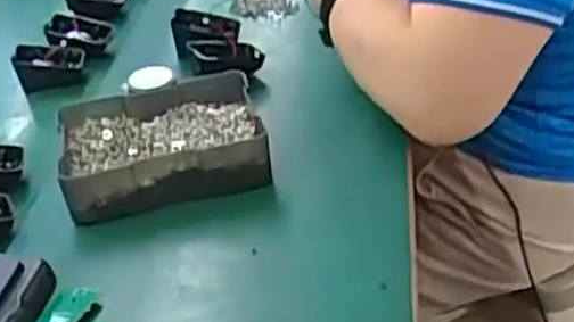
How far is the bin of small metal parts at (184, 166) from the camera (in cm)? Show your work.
Opposite edges: (58, 177), (267, 132)
Physical span ≈ 17.4 cm
Span in pixels = √((267 − 58)² + (177 − 132)²) = 214 px
Focal length ≈ 820 px
Distance = focal length × physical span / span in pixels = 820 × 17.4 / 214 = 66.7 cm
